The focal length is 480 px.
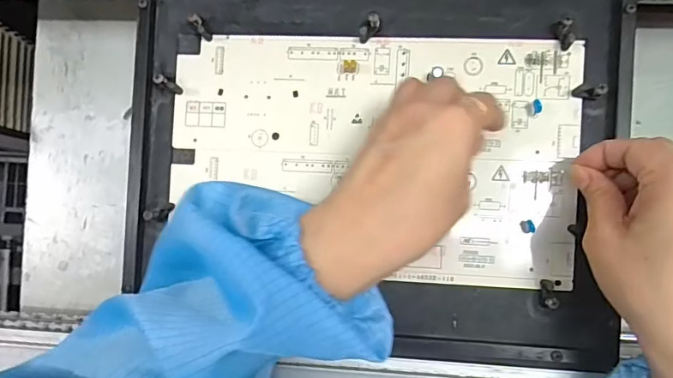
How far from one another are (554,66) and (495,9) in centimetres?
5.7

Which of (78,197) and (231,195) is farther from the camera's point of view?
(78,197)

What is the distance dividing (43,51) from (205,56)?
0.773 ft

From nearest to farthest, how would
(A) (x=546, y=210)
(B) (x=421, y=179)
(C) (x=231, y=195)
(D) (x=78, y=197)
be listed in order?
1. (B) (x=421, y=179)
2. (C) (x=231, y=195)
3. (A) (x=546, y=210)
4. (D) (x=78, y=197)

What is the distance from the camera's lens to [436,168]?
0.239 metres

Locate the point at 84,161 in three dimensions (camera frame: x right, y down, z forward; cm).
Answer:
(-25.0, -2.6, 48.5)

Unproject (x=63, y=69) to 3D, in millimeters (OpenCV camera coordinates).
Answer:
(-269, -116, 491)

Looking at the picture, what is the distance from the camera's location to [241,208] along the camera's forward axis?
0.271 m

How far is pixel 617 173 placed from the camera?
300mm

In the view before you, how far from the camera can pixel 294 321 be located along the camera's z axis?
218 mm

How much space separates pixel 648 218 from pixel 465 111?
112mm

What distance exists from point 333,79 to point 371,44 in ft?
0.121

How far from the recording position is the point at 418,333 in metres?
0.333

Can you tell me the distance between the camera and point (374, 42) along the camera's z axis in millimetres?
352

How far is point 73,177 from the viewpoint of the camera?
19.02 inches

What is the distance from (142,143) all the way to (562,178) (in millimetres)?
302

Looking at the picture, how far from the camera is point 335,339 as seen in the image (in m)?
0.231

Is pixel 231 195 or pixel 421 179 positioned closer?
pixel 421 179

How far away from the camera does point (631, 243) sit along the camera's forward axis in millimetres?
250

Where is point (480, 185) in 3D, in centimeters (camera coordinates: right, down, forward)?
(10.2, -0.2, 33.6)

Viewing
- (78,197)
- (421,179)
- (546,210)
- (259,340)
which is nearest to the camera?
(259,340)

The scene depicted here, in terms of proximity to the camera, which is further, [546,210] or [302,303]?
[546,210]

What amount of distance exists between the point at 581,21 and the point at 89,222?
0.463m
